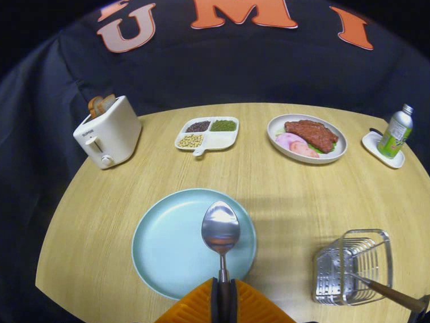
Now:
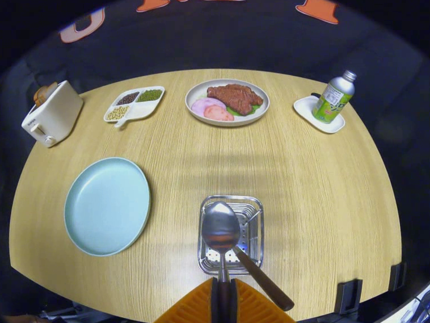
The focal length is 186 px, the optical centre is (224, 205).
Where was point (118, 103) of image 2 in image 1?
[187, 130]
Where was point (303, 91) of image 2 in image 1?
[362, 126]
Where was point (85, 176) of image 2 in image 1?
[163, 206]
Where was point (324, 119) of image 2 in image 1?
[390, 155]
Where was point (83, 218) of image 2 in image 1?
[156, 254]
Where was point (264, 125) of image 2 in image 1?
[345, 162]
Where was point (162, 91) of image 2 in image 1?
[236, 123]
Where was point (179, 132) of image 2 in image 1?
[268, 167]
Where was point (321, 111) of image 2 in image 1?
[387, 147]
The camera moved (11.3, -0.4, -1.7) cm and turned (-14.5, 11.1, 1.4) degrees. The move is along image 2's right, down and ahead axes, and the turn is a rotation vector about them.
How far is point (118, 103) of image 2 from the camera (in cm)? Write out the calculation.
In image 1: (187, 130)
Lens distortion: too large to triangulate
Depth by eye ≈ 38.3 cm
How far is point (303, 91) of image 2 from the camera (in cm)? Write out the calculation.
In image 1: (362, 126)
Lens distortion: too large to triangulate
Depth by eye ≈ 43.0 cm
